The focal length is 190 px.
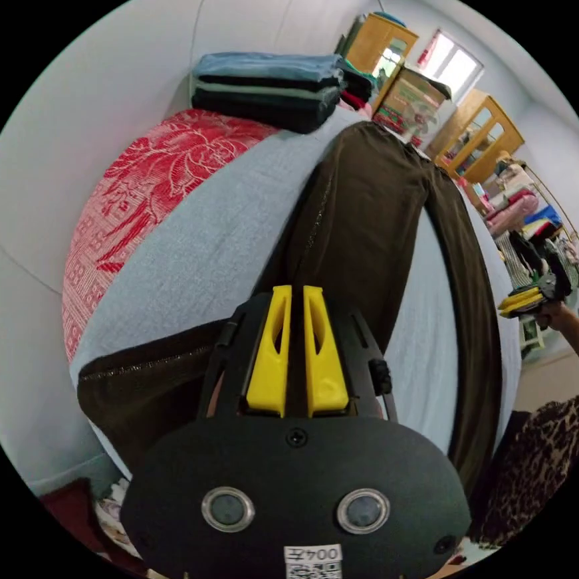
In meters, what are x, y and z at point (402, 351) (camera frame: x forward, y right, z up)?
(0.201, 0.142, -0.078)

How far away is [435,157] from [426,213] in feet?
10.231

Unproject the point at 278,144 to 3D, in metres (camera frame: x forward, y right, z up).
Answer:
(0.307, -0.023, 0.287)

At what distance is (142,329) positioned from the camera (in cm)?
14.6

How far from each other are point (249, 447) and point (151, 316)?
16.6 centimetres

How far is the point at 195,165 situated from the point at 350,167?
0.961 feet

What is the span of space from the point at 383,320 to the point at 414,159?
627mm

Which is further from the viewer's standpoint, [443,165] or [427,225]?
[443,165]

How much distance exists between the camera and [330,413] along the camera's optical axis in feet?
0.195

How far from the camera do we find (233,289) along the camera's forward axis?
0.184m

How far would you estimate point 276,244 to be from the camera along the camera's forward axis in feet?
0.709

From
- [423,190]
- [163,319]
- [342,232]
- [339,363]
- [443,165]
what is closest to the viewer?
[339,363]

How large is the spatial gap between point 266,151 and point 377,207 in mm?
226

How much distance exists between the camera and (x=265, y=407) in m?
0.060

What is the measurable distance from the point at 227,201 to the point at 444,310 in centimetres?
37.7

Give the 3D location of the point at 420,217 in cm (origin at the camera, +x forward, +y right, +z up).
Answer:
(33.4, 28.8, 16.1)

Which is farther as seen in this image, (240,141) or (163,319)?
(240,141)

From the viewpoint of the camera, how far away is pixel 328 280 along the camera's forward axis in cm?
20.9

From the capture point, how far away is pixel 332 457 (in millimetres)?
39

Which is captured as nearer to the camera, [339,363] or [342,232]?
[339,363]

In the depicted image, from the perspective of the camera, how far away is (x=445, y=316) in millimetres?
248

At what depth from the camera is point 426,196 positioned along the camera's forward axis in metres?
0.353

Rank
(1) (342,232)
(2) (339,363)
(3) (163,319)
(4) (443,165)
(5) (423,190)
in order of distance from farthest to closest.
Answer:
(4) (443,165) > (5) (423,190) > (1) (342,232) > (3) (163,319) > (2) (339,363)
